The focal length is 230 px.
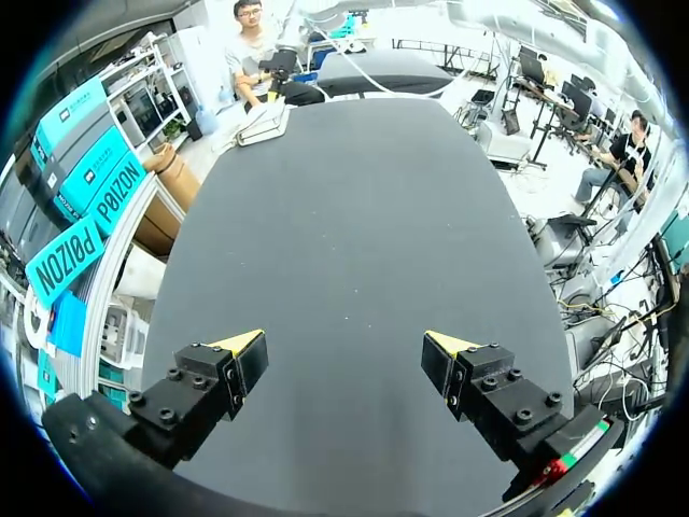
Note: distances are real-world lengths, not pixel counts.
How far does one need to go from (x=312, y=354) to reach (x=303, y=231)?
0.19 m

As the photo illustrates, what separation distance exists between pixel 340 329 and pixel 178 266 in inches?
13.07

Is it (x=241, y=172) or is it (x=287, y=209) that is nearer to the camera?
(x=287, y=209)

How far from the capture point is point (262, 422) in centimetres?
21.2

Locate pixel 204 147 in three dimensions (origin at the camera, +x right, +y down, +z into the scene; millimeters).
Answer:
(-1888, -1474, 2393)

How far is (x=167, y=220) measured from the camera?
101.2 centimetres

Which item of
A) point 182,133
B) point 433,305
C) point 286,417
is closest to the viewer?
point 286,417

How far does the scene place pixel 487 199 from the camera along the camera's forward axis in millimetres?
351

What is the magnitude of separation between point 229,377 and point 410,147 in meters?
0.51

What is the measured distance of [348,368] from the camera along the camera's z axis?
0.797 feet

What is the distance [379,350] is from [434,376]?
0.17m

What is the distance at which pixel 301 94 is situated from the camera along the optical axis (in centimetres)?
120.8

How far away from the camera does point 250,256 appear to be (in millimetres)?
342

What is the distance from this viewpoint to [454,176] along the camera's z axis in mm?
388

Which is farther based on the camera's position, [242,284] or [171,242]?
[171,242]

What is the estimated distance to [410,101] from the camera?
0.59m

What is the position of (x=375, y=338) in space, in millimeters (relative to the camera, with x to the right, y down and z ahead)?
(37, 98, 258)

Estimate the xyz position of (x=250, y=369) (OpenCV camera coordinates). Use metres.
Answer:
(-0.041, 0.050, 0.086)

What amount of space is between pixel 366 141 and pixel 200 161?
261.6cm

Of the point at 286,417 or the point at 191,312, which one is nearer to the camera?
the point at 286,417

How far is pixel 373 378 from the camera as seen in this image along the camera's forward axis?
9.20 inches

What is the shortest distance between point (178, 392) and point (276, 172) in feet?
1.54

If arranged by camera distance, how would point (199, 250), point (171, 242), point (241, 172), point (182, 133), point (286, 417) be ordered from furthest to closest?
point (182, 133) → point (171, 242) → point (241, 172) → point (199, 250) → point (286, 417)
